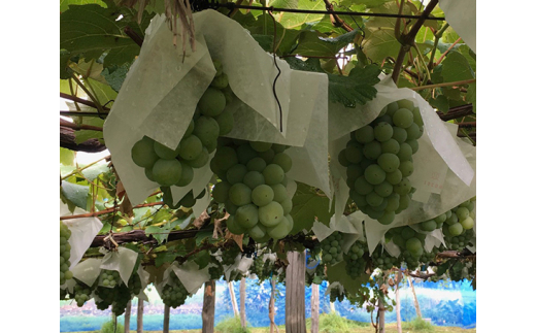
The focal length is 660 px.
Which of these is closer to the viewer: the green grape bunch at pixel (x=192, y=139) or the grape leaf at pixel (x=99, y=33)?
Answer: the green grape bunch
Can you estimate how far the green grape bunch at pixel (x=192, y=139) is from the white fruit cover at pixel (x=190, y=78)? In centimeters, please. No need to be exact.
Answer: 8 centimeters
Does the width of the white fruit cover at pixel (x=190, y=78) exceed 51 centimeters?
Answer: no
